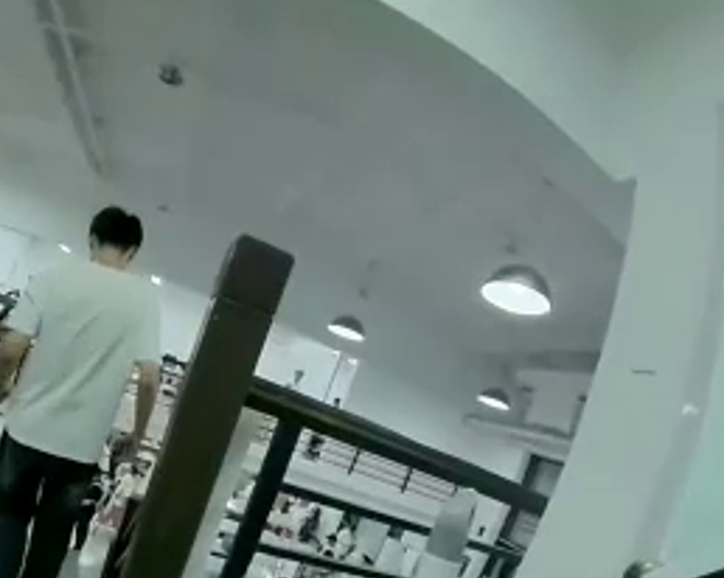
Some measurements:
<question>camera to the surface at [9, 189] distance pls
In m, please.</question>
<answer>4.83 metres</answer>
<question>Camera distance of the surface at [374, 99]? In m, please.</question>
<answer>3.66 metres</answer>
<question>What distance separates the surface at [343, 175] from the camera? In m, please.</question>
<answer>4.73 metres</answer>
<question>Depth check: which is nearer the camera, the surface at [181, 265] or the surface at [587, 262]?</question>
<answer>the surface at [587, 262]</answer>
<question>What's the camera depth reading for the surface at [621, 419]? In m, please.</question>
<answer>1.20 metres</answer>
<question>Could you estimate how far the surface at [108, 169] is from the camera? In m, please.</question>
<answer>5.45 metres</answer>
